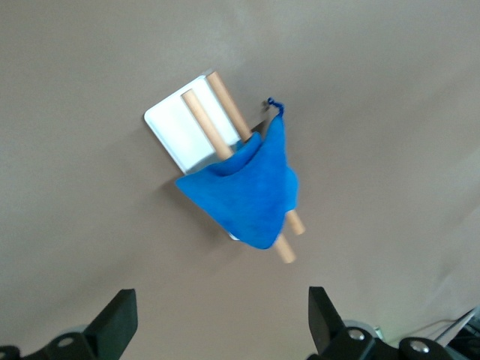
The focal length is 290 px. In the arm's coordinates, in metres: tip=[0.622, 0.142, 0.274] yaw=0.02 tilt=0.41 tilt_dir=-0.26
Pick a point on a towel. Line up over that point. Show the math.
Towel: at (247, 191)
Where the gripper would land: (160, 193)
Gap right in the image ≈ 0.075 m
Gap up in the image ≈ 0.022 m
Image right, in the arm's axes = (cos(yaw), sin(yaw)) = (cos(0.02), sin(0.02)) = (1.000, 0.020)
Image up, in the arm's axes = (-sin(yaw), cos(yaw)) = (-0.020, 1.000)
Move = gap right × image right + gap up × image up = 0.075 × (1.000, 0.020) + 0.022 × (-0.020, 1.000) = (0.075, 0.024) m
Target = tip + move = (0.622, 0.142) + (0.075, 0.024) = (0.697, 0.166) m
Length of the move = √(0.075² + 0.024²) = 0.079 m
Already lined up (within 0.02 m)? 0.079 ≥ 0.02, so no
